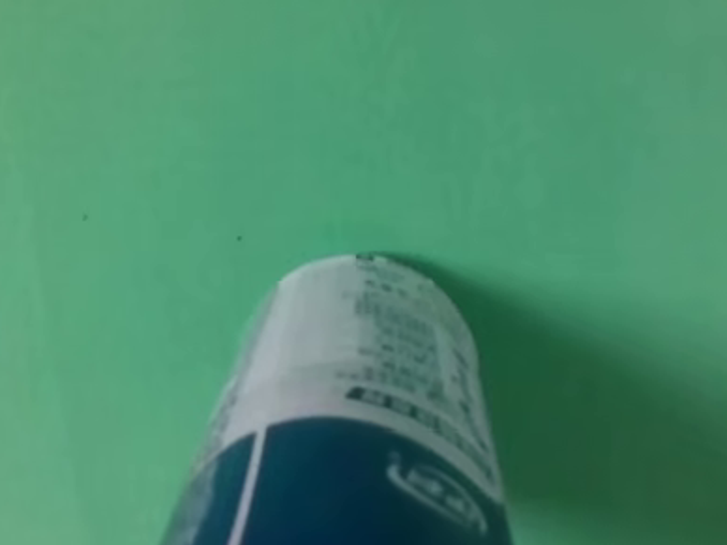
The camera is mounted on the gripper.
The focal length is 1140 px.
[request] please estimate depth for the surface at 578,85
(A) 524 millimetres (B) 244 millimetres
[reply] (B) 244 millimetres
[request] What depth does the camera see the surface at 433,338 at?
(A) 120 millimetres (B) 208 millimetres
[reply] (B) 208 millimetres
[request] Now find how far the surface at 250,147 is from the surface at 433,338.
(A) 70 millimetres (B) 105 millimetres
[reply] (A) 70 millimetres
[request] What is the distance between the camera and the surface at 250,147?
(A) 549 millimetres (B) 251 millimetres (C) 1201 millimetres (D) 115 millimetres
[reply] (B) 251 millimetres
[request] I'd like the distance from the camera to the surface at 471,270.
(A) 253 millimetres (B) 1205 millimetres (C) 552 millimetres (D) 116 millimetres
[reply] (A) 253 millimetres
